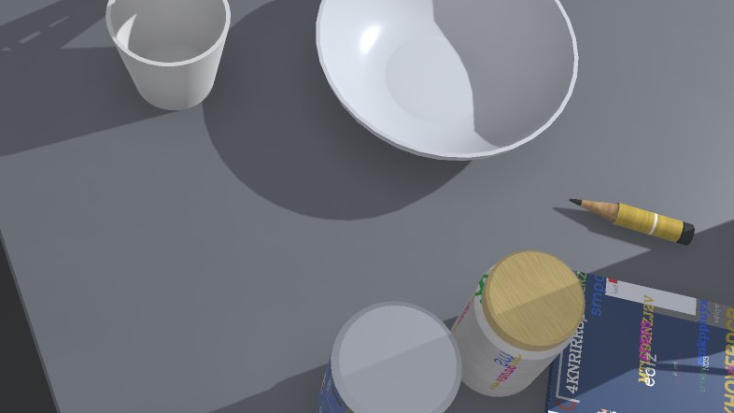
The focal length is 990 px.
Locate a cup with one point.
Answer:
(170, 35)

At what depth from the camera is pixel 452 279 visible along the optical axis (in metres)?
0.69

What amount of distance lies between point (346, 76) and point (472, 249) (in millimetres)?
159

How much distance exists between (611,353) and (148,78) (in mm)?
367

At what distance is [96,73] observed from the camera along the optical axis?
2.400 ft

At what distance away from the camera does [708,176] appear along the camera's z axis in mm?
757

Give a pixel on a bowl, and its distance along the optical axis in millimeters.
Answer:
[447, 59], 770 millimeters

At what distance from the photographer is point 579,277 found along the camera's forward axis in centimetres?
69.5

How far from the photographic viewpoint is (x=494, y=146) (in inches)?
28.13

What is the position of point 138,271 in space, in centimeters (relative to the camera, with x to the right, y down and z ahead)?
(-15.4, 4.4, 66.9)

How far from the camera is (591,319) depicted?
0.68 meters

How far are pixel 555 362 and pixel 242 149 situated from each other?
26.8 cm

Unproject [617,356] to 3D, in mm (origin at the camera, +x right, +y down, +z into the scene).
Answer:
(171, 102, 673)

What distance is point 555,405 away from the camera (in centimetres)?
65.2

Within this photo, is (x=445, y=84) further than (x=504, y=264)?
Yes

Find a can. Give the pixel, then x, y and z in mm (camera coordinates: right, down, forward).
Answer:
(388, 377), at (12, 94, 543)

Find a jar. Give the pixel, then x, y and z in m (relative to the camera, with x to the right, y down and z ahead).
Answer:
(517, 321), at (0.087, 0.066, 0.567)

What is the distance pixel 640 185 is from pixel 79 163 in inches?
16.23

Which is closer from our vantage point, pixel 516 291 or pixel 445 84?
pixel 516 291

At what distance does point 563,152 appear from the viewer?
75.0 cm

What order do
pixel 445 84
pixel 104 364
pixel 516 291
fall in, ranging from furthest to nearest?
pixel 445 84 > pixel 104 364 > pixel 516 291
